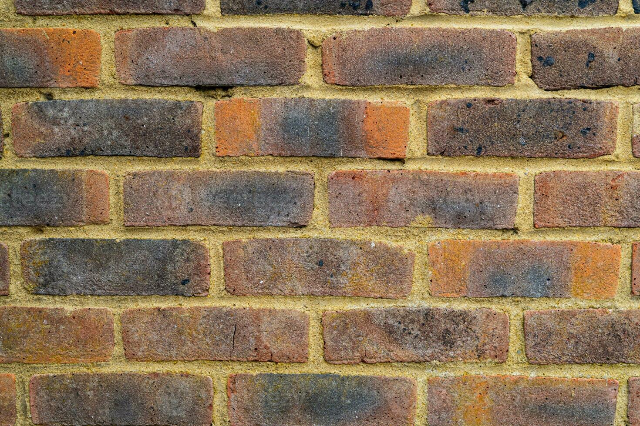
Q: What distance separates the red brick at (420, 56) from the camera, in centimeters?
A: I'd estimate 67.0 centimeters.
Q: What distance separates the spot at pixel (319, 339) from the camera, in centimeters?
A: I'd estimate 68.5 centimeters.
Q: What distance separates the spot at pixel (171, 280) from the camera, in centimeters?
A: I'd estimate 68.2 centimeters.
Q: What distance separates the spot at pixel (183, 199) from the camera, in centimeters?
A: I'd estimate 67.6 centimeters.
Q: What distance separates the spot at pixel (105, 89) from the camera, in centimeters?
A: I'd estimate 67.8 centimeters.
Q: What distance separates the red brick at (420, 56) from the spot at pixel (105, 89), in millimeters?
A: It comes to 358 millimeters.
